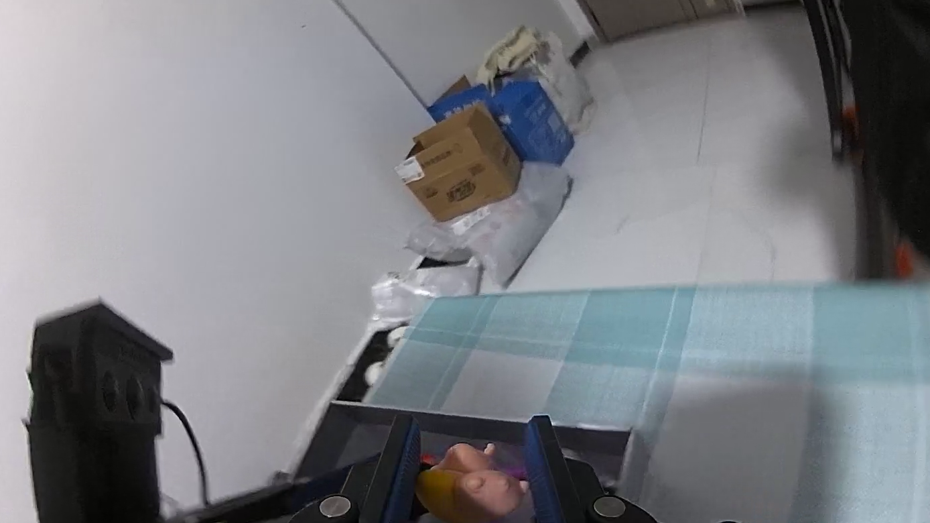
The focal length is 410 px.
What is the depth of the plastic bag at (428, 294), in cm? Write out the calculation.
Actual size ≈ 27.9 cm
Endpoints: (374, 303), (477, 287)
Size in the image = √((477 − 374)² + (303 − 287)²) = 104 px
Depth = focal length × actual size / size in the image = 410 × 27.9 / 104 = 110.0 cm
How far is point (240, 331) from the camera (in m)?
0.869
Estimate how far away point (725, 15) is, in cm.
139.2
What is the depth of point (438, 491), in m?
0.111
